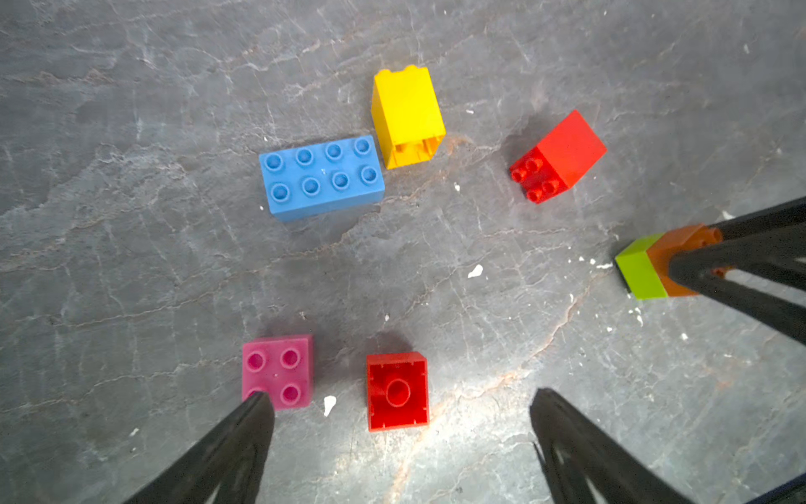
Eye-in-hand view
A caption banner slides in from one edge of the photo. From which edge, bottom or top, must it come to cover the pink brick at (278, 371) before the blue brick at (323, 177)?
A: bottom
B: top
A: bottom

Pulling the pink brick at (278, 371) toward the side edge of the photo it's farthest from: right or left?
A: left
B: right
B: right

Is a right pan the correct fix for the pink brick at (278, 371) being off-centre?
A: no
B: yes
A: no

